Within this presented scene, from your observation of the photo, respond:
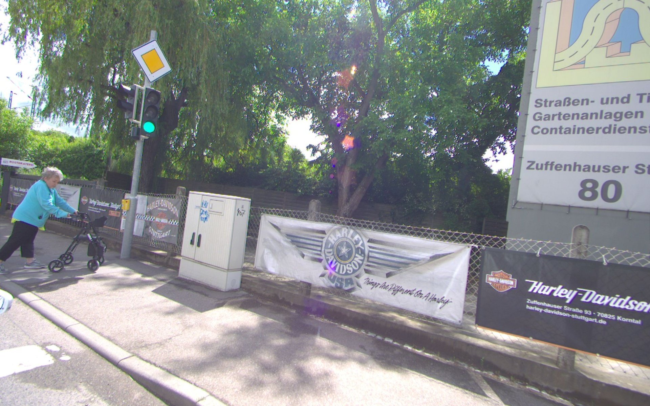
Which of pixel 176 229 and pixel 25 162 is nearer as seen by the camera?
pixel 176 229

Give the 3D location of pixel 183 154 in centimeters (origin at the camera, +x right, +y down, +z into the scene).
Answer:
(-879, -342, 2058)

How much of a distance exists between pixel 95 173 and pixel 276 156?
725 inches

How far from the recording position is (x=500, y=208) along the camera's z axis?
15.6 metres

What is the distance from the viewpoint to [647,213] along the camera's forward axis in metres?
6.69

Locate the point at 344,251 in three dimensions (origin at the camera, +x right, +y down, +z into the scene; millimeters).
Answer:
(226, 487, 4240)

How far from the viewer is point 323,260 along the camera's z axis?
4.41m

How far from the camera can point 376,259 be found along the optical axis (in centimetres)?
403

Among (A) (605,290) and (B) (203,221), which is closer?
(A) (605,290)

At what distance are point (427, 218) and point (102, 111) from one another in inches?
576

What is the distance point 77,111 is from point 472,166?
16.9m

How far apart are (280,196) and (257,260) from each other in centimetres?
914

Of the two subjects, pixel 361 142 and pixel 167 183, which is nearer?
pixel 361 142

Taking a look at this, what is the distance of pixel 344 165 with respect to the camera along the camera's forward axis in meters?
14.9

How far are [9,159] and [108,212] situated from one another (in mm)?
23217

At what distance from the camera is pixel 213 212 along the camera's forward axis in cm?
509

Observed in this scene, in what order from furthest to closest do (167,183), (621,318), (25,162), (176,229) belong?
(25,162)
(167,183)
(176,229)
(621,318)

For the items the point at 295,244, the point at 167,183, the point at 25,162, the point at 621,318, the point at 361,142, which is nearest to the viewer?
the point at 621,318

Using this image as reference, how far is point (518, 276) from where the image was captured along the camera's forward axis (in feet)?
10.7

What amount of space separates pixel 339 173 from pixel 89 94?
1160cm

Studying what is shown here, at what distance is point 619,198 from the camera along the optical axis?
6914 millimetres

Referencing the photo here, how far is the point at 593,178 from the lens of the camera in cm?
717

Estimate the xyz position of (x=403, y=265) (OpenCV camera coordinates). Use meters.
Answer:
(0.88, 0.59, 3.83)
